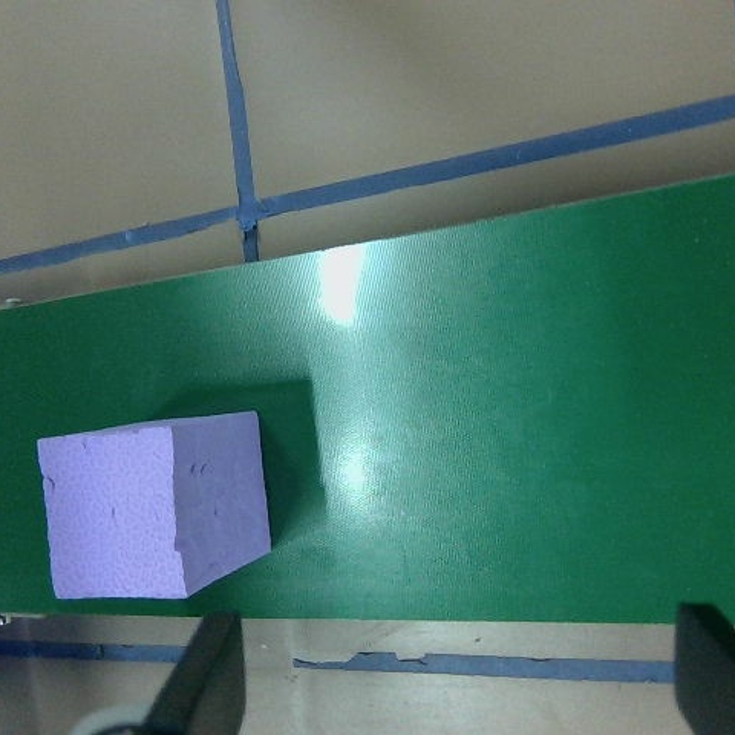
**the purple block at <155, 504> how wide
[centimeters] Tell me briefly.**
The width of the purple block at <155, 504> is 8.1 centimeters.

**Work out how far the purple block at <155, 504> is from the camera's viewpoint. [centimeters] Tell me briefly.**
The camera is separated from the purple block at <155, 504> by 24.5 centimeters.

